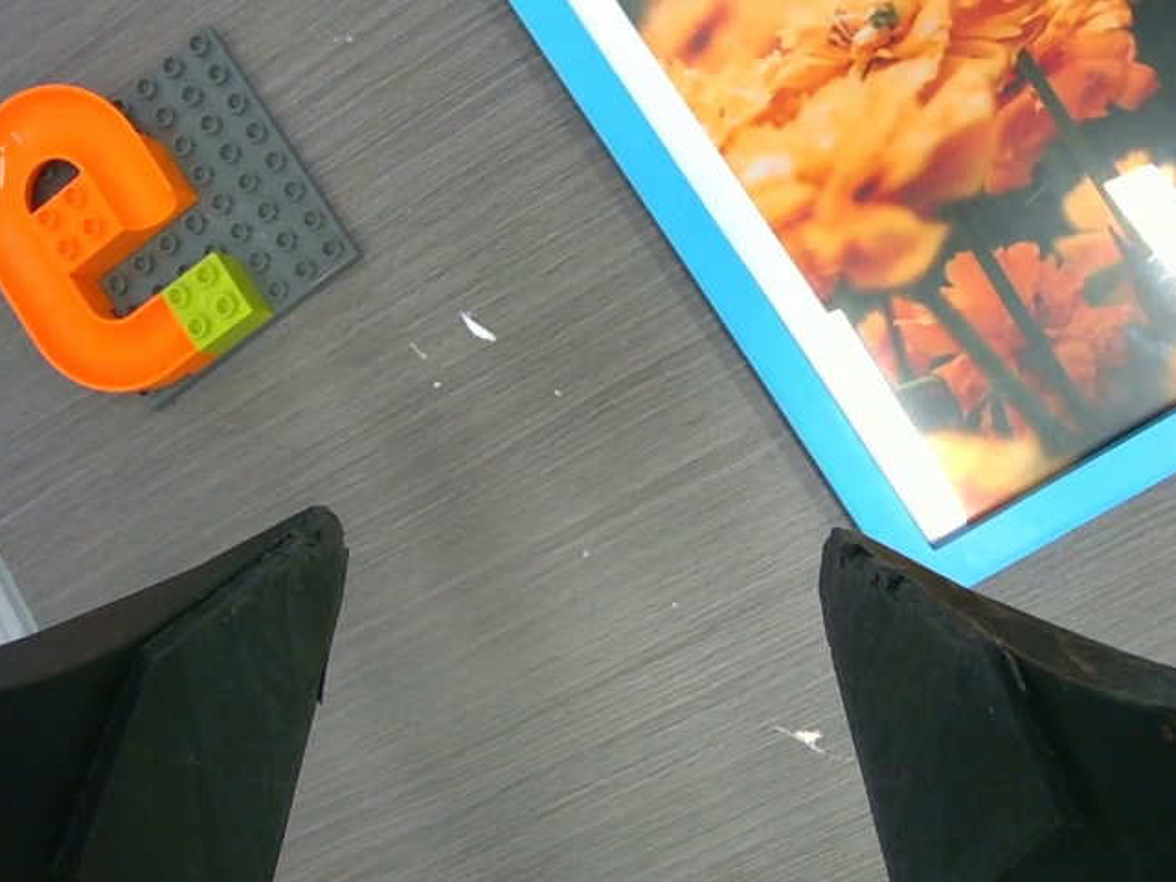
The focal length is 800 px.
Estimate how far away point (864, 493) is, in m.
0.331
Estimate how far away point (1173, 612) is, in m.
0.328
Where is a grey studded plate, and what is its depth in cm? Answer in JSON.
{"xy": [261, 204], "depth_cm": 35.6}
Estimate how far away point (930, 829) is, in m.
0.101
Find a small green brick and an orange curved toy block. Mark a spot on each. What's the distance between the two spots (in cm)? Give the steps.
Small green brick: at (215, 304), depth: about 34.0 cm
Orange curved toy block: at (68, 228), depth: about 35.0 cm
Difference across the image: about 8.0 cm
Depth difference = 35.0 - 34.0 = 1.0 cm
Total distance = sqrt(difference across the image^2 + depth difference^2) = sqrt(8.0^2 + 1.0^2) = 8.1 cm
